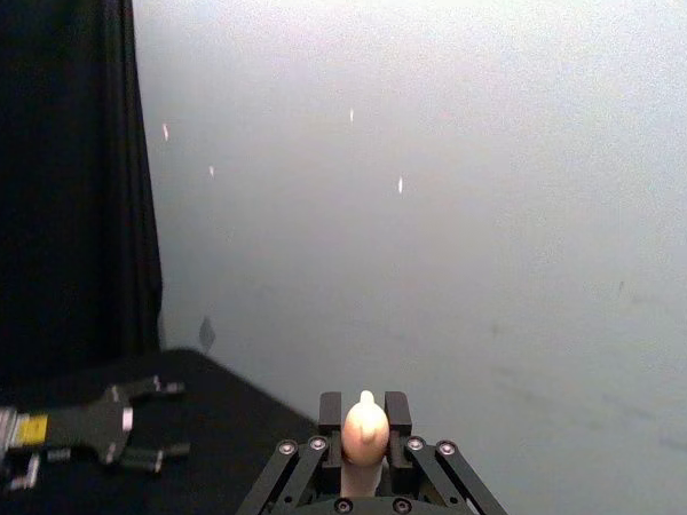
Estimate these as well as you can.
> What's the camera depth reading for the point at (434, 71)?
The depth is 0.469 metres.
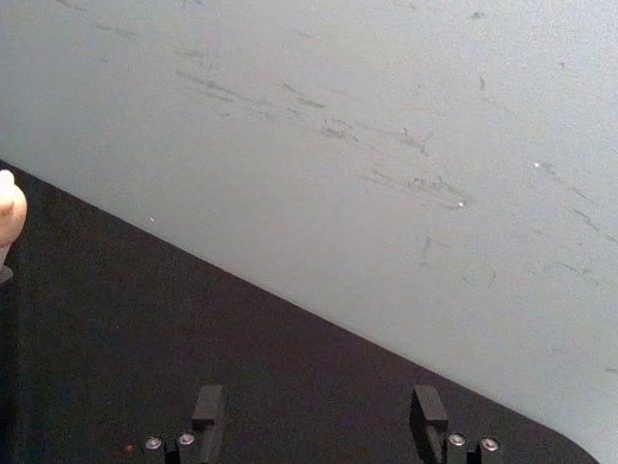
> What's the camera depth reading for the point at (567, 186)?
The depth is 0.362 metres.
